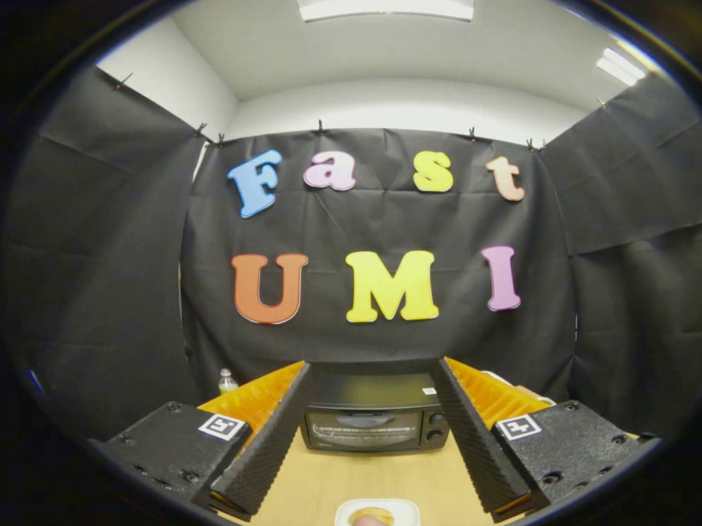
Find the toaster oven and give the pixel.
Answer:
(375,421)

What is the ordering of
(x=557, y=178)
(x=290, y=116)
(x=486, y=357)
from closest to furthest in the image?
(x=486, y=357) → (x=557, y=178) → (x=290, y=116)

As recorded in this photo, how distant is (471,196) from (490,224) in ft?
0.576

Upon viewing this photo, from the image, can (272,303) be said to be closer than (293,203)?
Yes

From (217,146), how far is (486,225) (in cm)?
142.0

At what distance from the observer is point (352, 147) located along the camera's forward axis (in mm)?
1089

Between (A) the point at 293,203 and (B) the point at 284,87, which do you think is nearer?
(A) the point at 293,203

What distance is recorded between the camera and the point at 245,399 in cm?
9.4

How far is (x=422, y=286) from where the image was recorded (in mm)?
934

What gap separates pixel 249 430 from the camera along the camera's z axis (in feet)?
0.221

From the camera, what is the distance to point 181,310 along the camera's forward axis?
0.845m

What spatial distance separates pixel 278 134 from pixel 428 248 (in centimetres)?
98.7

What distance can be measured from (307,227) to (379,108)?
3.602 feet

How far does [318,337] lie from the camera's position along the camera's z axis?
875 millimetres

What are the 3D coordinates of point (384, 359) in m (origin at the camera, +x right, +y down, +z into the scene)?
(0.115, 0.404, 0.849)

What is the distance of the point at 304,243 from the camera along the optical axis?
973 millimetres

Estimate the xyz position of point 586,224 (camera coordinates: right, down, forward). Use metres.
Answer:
(1.119, -0.221, 0.781)

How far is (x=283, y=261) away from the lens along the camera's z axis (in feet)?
3.123
